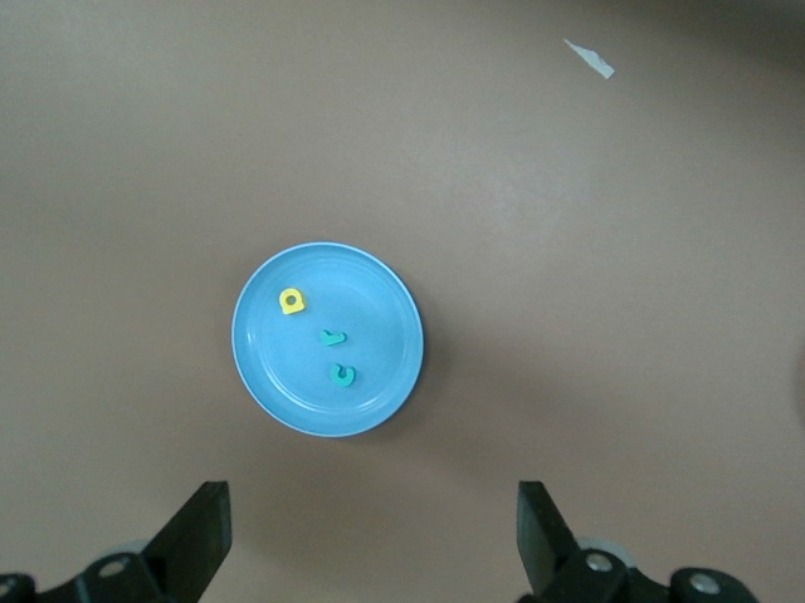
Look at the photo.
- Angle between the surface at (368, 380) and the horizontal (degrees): 5
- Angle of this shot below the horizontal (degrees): 79
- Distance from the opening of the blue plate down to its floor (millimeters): 21
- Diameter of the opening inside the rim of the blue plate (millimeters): 188
